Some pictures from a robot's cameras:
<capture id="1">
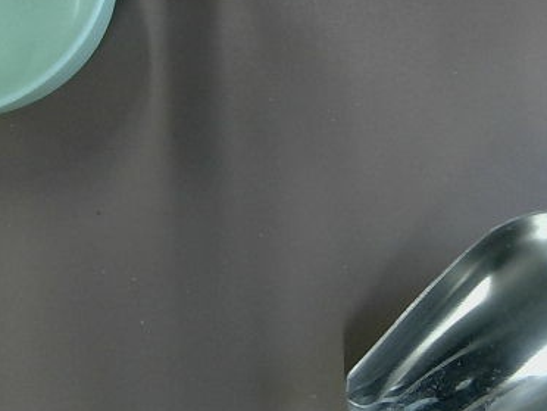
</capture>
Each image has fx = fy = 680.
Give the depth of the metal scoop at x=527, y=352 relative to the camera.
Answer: Estimated at 295 millimetres.
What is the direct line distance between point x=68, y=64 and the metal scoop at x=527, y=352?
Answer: I'd say 230 millimetres.
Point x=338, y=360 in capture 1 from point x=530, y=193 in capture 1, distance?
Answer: Close to 119 millimetres.
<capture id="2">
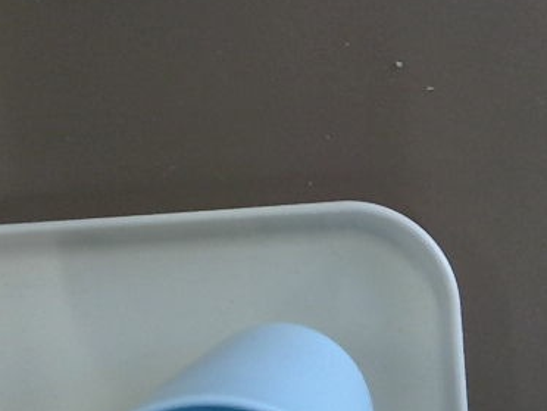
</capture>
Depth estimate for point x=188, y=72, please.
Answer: Approximately 234 millimetres.
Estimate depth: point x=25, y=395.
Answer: 254 millimetres, roughly.
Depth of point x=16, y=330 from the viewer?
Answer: About 252 millimetres.
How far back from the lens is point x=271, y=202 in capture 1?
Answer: Its depth is about 324 millimetres.
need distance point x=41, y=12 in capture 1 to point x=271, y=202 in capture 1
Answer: About 144 millimetres.
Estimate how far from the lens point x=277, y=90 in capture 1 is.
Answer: 326 millimetres from the camera.
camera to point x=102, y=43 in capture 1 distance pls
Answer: Depth: 335 millimetres.
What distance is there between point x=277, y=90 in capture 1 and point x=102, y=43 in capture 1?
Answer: Roughly 89 millimetres in a straight line.
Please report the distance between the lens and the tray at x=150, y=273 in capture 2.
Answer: It's about 241 millimetres away.
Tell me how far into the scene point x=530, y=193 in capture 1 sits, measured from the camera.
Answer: I'd estimate 312 millimetres.
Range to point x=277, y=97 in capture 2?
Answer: About 229 millimetres from the camera.
